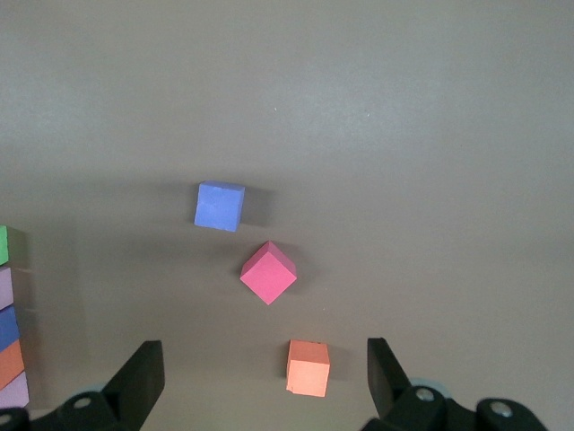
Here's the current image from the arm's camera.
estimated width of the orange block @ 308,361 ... 65 mm
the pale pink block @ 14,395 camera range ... 572 mm
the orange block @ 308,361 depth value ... 535 mm
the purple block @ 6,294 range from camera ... 551 mm
